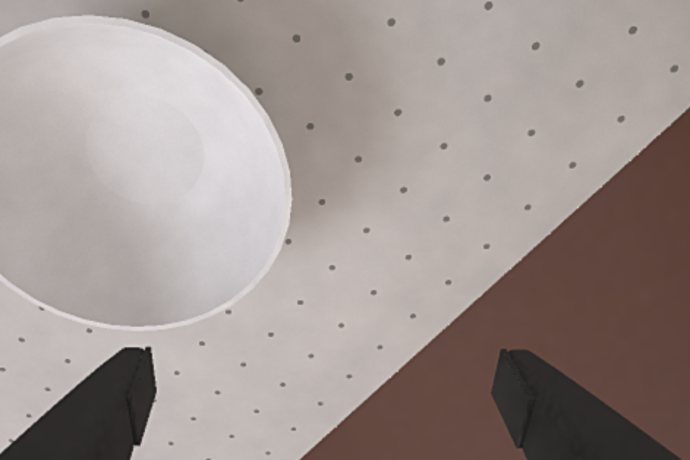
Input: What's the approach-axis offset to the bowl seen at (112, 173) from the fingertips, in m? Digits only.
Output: 0.159
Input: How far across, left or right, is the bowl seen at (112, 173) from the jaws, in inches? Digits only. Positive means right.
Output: -4.3
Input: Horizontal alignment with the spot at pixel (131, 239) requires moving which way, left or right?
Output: left
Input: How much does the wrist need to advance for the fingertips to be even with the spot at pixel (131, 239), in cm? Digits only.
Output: 15.2
